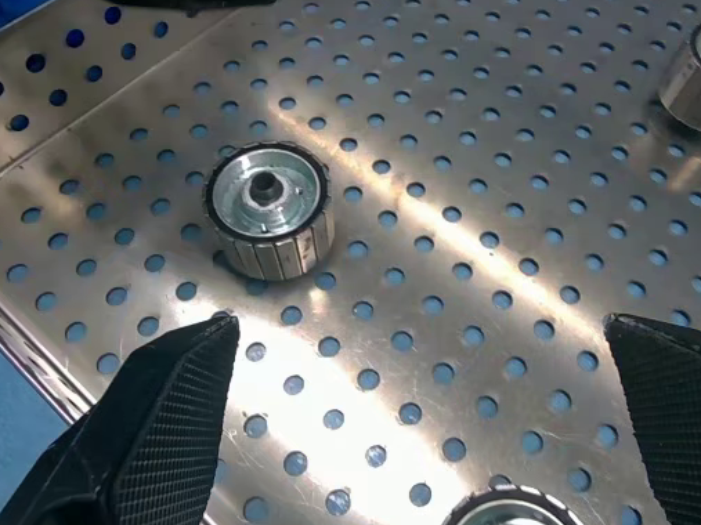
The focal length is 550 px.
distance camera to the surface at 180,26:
22.9cm.
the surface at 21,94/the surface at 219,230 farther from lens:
The surface at 21,94.
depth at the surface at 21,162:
20.7cm.
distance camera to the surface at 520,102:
22.8cm.
